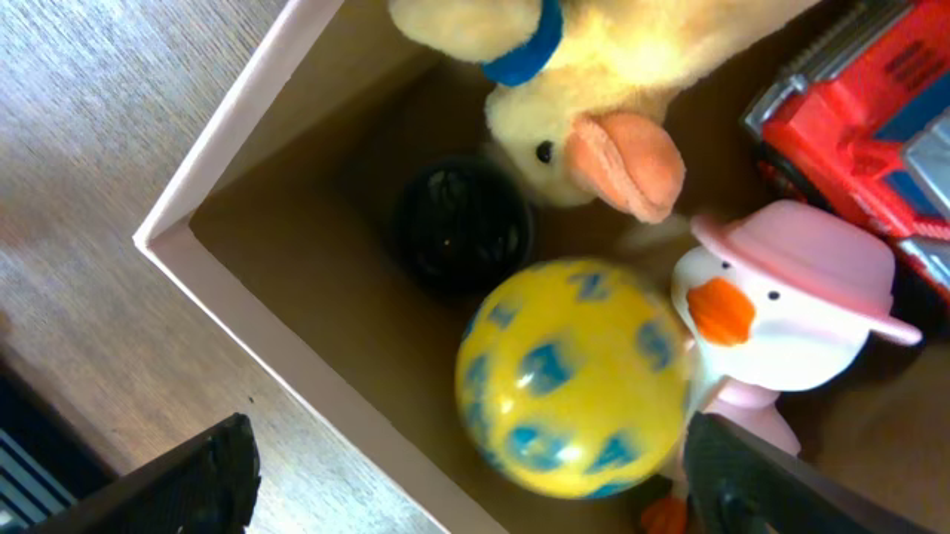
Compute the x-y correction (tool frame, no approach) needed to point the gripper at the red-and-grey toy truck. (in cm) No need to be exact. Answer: Right by 10 centimeters and up by 5 centimeters
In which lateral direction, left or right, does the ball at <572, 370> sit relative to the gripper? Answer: Right
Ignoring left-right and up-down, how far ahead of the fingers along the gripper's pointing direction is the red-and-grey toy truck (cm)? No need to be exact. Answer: 5 centimeters
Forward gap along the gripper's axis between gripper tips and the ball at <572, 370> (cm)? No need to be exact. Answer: 3 centimeters
